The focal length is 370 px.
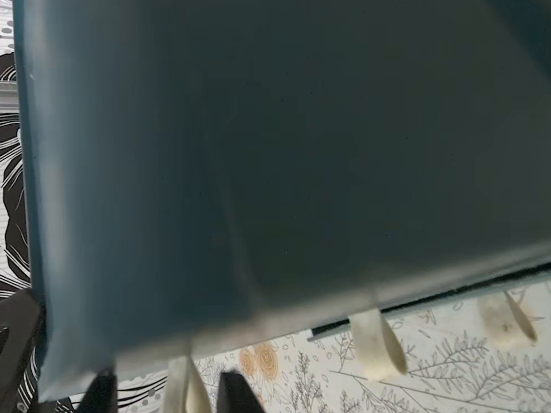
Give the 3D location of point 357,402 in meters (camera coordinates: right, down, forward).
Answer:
(0.056, 0.138, 0.326)

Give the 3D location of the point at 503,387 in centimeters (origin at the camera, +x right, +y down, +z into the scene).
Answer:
(11.3, 8.8, 24.7)

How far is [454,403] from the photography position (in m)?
0.268

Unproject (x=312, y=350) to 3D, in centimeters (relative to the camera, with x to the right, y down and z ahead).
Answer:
(2.7, 11.7, 36.0)

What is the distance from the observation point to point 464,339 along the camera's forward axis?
259 millimetres

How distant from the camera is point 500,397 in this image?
0.815 feet

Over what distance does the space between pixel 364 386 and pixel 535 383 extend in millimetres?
112

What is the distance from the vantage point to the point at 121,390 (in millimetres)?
592

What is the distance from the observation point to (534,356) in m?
0.234

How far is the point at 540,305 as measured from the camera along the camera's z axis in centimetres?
22.9

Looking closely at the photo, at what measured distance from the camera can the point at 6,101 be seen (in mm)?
495

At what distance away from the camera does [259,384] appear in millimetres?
431

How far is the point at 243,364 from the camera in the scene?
0.452m
